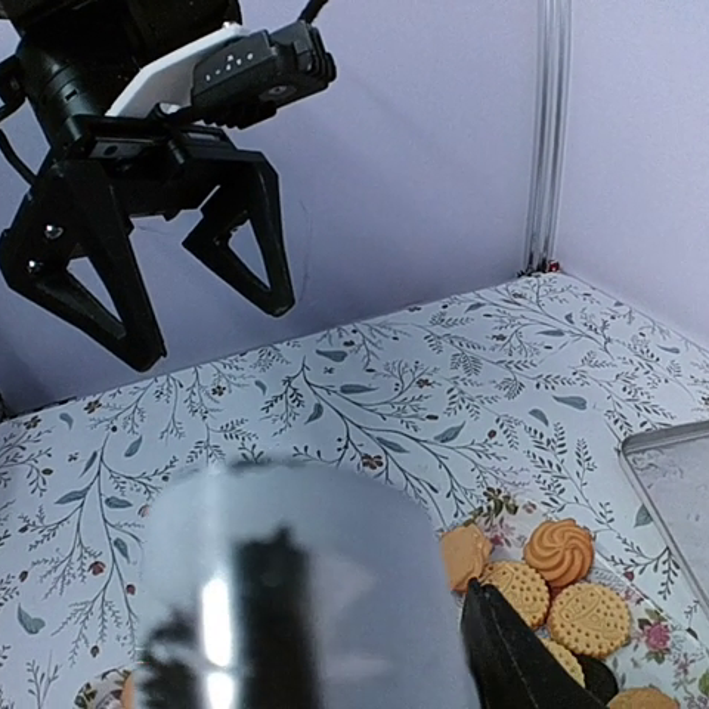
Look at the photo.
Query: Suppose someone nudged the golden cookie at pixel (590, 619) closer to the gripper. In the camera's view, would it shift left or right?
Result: left
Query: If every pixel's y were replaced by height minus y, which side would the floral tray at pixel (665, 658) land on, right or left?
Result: right
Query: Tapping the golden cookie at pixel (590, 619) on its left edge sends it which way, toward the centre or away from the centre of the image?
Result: away from the centre
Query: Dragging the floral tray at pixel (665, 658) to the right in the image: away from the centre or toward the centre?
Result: away from the centre
